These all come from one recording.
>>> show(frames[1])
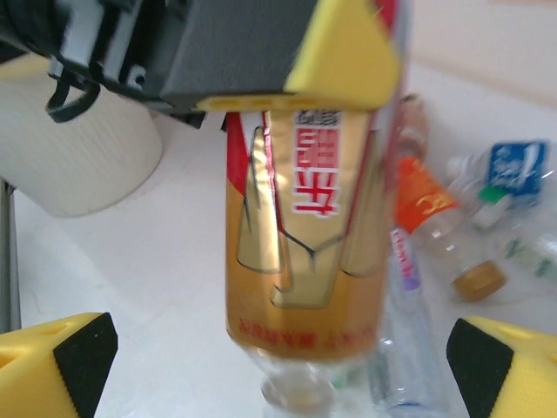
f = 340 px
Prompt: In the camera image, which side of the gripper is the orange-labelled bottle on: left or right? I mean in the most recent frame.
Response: right

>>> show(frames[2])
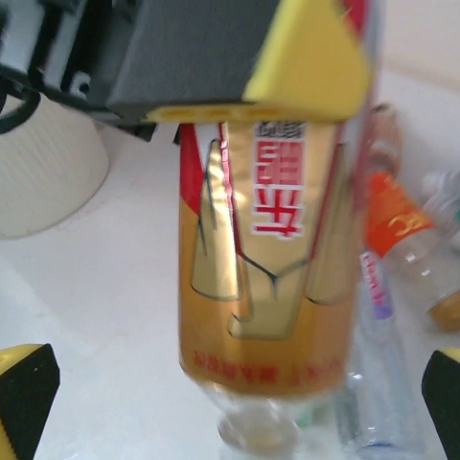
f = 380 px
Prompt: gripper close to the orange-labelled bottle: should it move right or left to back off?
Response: left

